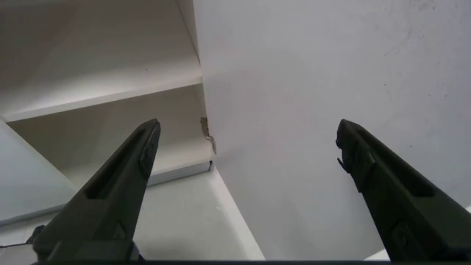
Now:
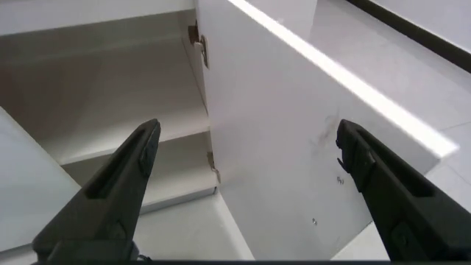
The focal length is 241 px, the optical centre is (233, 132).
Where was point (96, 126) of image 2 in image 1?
[59, 77]
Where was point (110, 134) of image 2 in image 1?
[76, 86]
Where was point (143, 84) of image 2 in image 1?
[122, 31]
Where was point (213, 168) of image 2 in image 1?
[208, 136]
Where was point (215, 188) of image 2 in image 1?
[211, 162]
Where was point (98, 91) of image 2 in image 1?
[65, 39]
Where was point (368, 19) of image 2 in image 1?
out of view
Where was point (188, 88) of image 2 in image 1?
[177, 36]
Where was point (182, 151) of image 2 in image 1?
[172, 120]
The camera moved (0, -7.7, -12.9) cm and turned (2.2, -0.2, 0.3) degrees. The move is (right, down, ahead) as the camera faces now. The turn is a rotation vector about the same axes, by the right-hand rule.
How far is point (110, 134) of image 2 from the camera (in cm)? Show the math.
Same point in image 1: (76, 86)
Lens distortion: small
With the camera's turn undone = (76, 86) rotated by (-2.2, 0.2, -0.3) degrees = (78, 96)
Parallax in y = 96 − 134 = -38 px
Pixels from centre = 96 − 132 = -36 px
Depth = (focal length × move down − pixels from centre × move ahead) / parallax = (241 × (-7.7) − (-36) × (-12.9)) / (-38) = (-1855.7 − 464.4) / (-38) = -2320.1 / (-38) = 61.1 cm
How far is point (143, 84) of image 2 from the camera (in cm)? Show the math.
Same point in image 1: (122, 31)
Lens distortion: small
With the camera's turn undone = (122, 31) rotated by (-2.2, 0.2, -0.3) degrees = (124, 42)
Parallax in y = 42 − 84 = -42 px
Pixels from centre = 42 − 132 = -90 px
Depth = (focal length × move down − pixels from centre × move ahead) / parallax = (241 × (-7.7) − (-90) × (-12.9)) / (-42) = (-1855.7 − 1161) / (-42) = -3016.7 / (-42) = 71.8 cm
